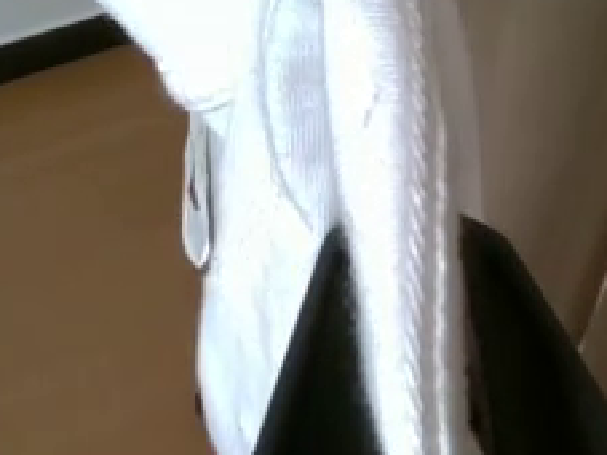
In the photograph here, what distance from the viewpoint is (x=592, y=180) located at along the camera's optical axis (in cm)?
108.3

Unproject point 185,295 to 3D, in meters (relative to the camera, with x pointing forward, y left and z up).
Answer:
(1.645, 0.218, -0.133)

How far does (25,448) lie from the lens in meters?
1.413

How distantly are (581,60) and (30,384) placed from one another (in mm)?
1052

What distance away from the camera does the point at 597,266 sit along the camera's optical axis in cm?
115.3

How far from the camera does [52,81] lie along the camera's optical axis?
2.087 meters

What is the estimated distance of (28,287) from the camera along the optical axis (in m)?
1.645

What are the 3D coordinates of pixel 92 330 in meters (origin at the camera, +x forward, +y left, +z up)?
(1.585, 0.381, -0.192)

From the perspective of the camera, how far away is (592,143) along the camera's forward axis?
3.438 ft

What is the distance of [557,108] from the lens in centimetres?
106.9

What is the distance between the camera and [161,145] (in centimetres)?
193.7

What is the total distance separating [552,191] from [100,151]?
110.0 cm

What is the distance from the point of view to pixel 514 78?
3.651 ft

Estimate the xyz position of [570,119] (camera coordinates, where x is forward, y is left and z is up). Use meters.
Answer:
(1.062, -0.337, 0.134)
